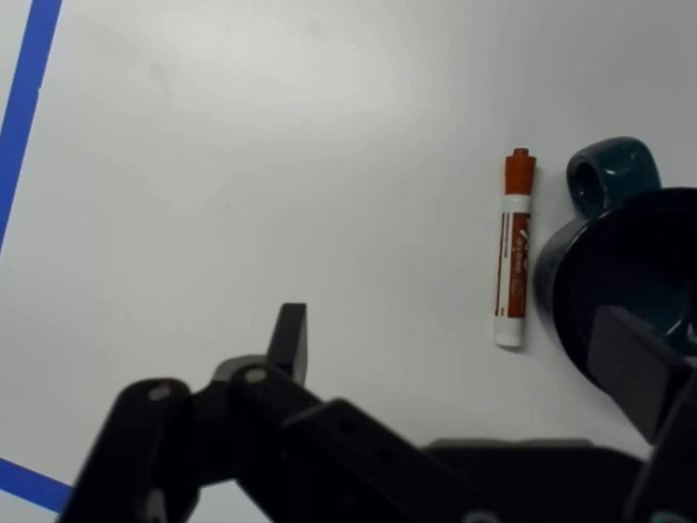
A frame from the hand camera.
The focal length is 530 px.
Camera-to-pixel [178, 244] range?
About 0.375m.
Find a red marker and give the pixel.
[514, 261]
